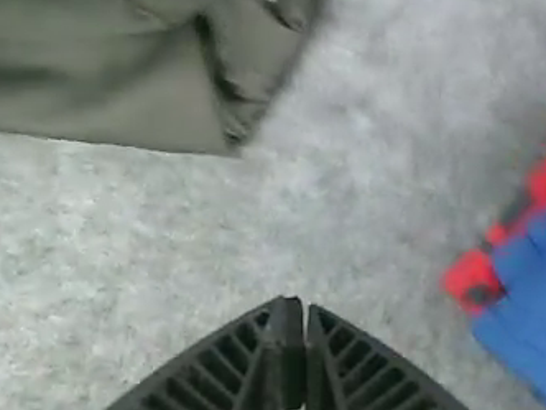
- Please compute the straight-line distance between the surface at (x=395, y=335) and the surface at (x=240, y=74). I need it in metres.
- 0.112 m
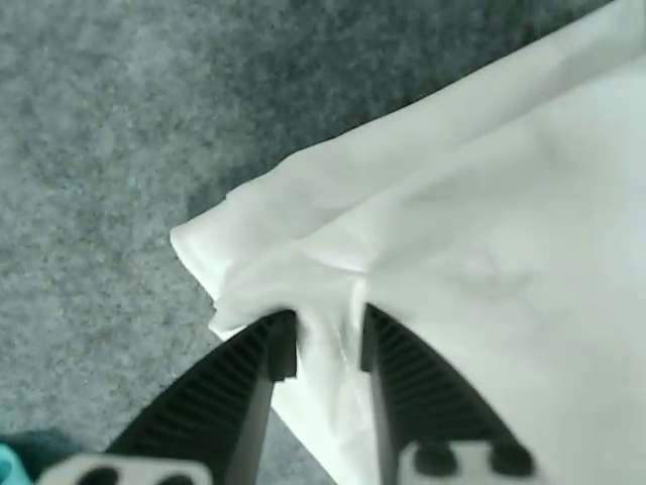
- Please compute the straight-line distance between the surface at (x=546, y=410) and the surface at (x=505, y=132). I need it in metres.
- 0.095 m
